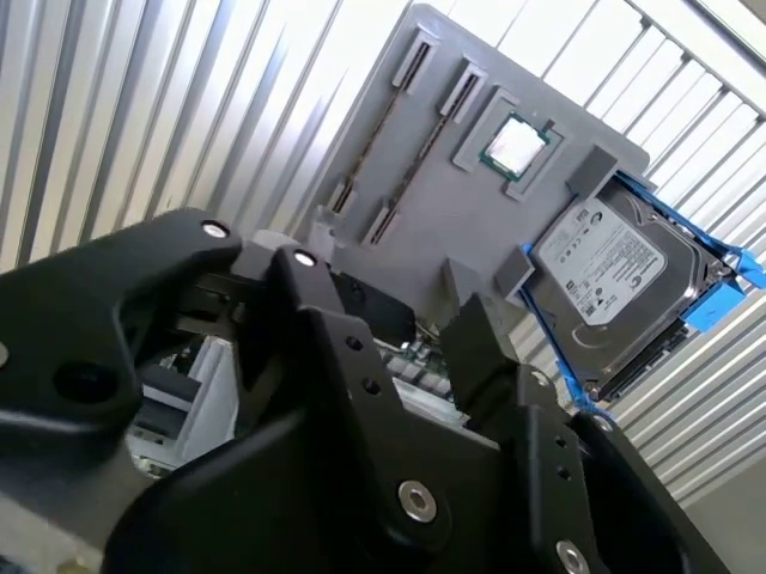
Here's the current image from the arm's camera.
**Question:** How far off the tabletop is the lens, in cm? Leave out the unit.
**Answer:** 35.0

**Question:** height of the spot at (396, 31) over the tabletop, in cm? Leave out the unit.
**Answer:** 0.0

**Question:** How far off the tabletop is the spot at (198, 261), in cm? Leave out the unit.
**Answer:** 26.9

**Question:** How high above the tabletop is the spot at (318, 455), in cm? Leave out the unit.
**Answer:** 30.2

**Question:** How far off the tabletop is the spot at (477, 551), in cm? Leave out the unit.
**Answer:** 31.3

